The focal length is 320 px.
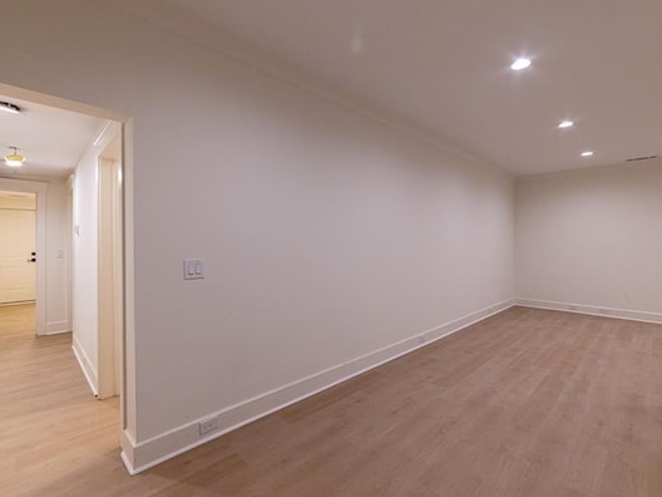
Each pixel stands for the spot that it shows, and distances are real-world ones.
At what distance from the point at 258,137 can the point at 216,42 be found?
664 mm

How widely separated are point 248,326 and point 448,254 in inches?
132

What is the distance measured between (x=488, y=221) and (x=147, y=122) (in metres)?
5.61

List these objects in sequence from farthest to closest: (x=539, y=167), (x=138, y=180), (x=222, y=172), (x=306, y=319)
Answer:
1. (x=539, y=167)
2. (x=306, y=319)
3. (x=222, y=172)
4. (x=138, y=180)

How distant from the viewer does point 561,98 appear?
316 cm

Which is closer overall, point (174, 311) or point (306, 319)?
point (174, 311)

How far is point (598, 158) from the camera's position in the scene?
18.1 ft

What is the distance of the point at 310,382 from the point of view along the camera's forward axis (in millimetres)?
2825

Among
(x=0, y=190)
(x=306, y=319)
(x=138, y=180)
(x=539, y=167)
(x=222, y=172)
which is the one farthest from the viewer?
(x=539, y=167)

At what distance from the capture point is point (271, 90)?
2.52m

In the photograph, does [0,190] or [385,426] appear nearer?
[385,426]

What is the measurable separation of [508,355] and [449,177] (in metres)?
2.50

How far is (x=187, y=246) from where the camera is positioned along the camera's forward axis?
2.07m

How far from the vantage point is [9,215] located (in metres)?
7.37

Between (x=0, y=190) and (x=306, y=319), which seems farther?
(x=0, y=190)

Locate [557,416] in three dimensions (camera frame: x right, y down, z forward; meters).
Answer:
(1.79, 1.32, 2.58)

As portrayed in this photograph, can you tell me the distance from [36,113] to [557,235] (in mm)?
8036

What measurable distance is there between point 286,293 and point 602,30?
2856 millimetres

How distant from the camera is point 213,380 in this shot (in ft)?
7.23

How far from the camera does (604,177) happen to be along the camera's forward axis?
604 centimetres

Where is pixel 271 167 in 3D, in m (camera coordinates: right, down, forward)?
(-0.47, -0.64, 2.51)

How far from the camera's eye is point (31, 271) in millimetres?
7619

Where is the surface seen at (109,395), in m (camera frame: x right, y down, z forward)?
(-2.01, 1.33, 2.87)
